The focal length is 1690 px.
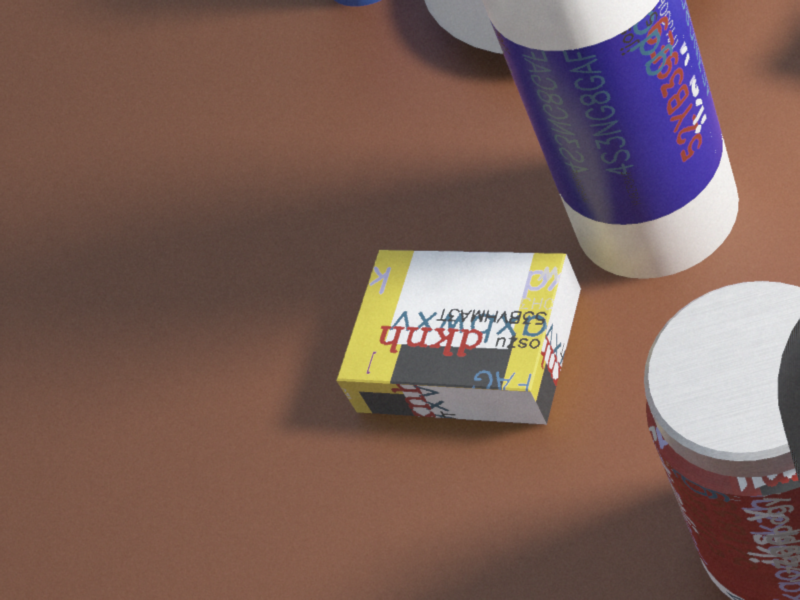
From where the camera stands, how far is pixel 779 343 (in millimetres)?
571

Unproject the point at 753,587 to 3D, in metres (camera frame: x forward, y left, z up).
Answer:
(0.624, -0.131, -0.106)

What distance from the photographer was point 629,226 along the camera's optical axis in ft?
2.393

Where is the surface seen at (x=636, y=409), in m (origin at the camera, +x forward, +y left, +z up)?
(0.720, -0.101, -0.047)

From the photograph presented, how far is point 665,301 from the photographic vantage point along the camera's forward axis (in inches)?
29.45

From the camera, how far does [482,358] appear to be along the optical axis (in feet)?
2.383

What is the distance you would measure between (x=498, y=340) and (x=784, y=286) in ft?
0.566

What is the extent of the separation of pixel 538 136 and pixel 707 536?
19.4cm

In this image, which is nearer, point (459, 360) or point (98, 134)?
point (459, 360)

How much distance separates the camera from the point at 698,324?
58.7cm

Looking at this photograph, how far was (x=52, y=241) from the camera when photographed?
0.900m

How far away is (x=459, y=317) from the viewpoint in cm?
74.4

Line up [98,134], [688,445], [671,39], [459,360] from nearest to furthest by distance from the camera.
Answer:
[688,445], [671,39], [459,360], [98,134]

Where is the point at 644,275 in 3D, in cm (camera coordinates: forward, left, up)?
(75.7, -11.0, 1.1)

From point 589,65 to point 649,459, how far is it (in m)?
0.169

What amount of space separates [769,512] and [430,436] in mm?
208

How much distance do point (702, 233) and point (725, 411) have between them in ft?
0.634

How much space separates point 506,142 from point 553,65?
181 mm

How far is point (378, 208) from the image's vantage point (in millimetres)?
837

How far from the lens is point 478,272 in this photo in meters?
0.755

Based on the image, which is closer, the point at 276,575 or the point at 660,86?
the point at 660,86

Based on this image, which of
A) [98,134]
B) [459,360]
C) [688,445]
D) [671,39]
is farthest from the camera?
[98,134]

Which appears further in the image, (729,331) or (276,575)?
(276,575)
